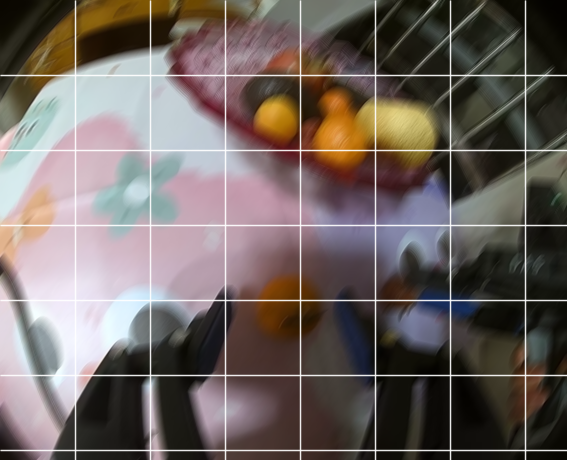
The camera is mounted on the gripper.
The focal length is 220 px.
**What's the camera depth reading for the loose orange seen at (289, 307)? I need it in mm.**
116 millimeters

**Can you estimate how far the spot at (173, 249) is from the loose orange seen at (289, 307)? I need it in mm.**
84 millimeters

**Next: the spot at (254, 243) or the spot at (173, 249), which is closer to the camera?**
the spot at (173, 249)

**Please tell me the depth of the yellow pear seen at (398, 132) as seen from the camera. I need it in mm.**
126 millimeters

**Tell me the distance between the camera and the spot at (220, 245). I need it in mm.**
146 millimeters

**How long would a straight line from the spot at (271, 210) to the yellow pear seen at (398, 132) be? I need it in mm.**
114 millimeters

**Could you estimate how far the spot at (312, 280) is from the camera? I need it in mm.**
162 millimeters

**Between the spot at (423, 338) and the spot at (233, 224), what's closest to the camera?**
the spot at (233, 224)

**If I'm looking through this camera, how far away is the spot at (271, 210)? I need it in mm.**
168 millimeters

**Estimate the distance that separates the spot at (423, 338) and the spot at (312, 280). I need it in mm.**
157 millimeters

